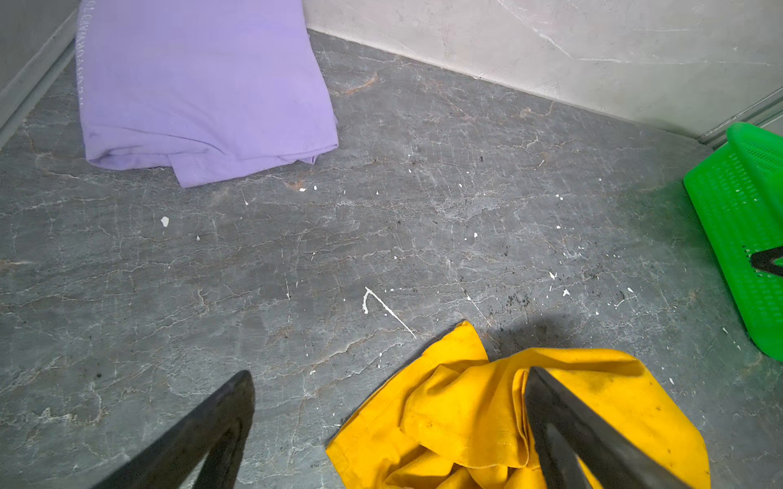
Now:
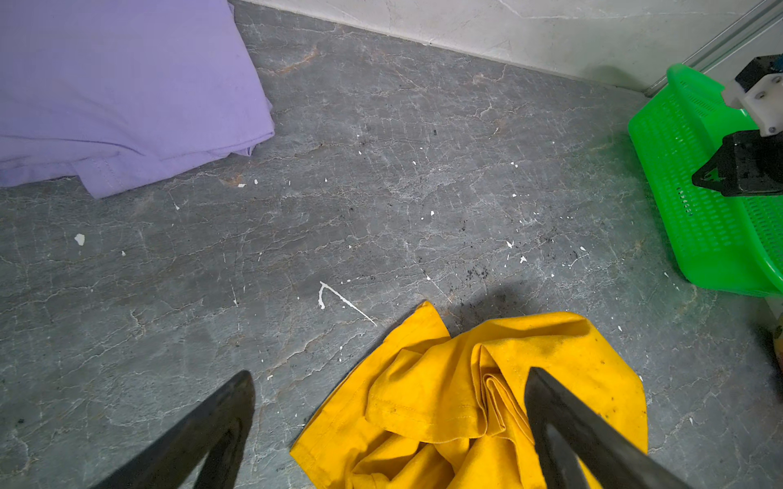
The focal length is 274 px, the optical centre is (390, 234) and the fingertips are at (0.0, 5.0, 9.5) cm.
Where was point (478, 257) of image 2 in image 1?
[520, 284]
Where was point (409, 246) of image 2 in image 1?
[451, 264]
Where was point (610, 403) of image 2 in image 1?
[666, 455]
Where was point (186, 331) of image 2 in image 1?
[243, 316]
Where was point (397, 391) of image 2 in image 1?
[434, 406]
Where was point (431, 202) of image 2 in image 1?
[475, 224]
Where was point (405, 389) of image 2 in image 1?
[442, 405]
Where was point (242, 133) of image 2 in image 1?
[309, 142]
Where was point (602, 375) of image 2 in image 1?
[658, 423]
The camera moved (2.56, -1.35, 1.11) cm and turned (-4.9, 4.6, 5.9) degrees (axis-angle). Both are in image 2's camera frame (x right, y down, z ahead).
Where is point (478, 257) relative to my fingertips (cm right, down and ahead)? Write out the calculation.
Same point in image 1: (520, 284)
Lens distortion: small
Corrected for the turn = (520, 284) rotated by (4.9, -4.6, -5.9) degrees = (496, 247)
Shift in x = 496 − 478 = 18 px
Pixels from centre = 496 − 390 = 106 px
Depth = (focal length × move right − pixels from centre × move ahead) / shift = (274 × 2.56 − 106 × 1.11) / 18 = (701.44 − 117.66) / 18 = 583.78 / 18 = 32.4 cm
Right of the camera = (x − centre x) × depth / focal length = (478 − 390) × 32.4 / 274 = 10.4 cm
Down from the camera = (y − centre y) × depth / focal length = (257 − 234) × 32.4 / 274 = 2.7 cm
Offset = (right, down, depth) − fingertips = (10.4, 2.7, 32.4) − (0.0, 5.0, 9.5) = (10.4, -2.3, 22.9) cm
Between the fingers? no
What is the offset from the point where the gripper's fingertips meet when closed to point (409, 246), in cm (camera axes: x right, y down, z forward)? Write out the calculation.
Same point in image 1: (451, 264)
Lens distortion: small
Corrected for the turn = (451, 264) rotated by (4.9, -4.6, -5.9) degrees = (430, 235)
Shift in x = 430 − 409 = 21 px
Pixels from centre = 430 − 390 = 40 px
Depth = (focal length × move right − pixels from centre × move ahead) / shift = (274 × 2.56 − 40 × 1.11) / 21 = (701.44 − 44.4) / 21 = 657.04 / 21 = 31.3 cm
Right of the camera = (x − centre x) × depth / focal length = (409 − 390) × 31.3 / 274 = 2.2 cm
Down from the camera = (y − centre y) × depth / focal length = (246 − 234) × 31.3 / 274 = 1.4 cm
Offset = (right, down, depth) − fingertips = (2.2, 1.4, 31.3) − (0.0, 5.0, 9.5) = (2.2, -3.6, 21.8) cm
Between the fingers? no
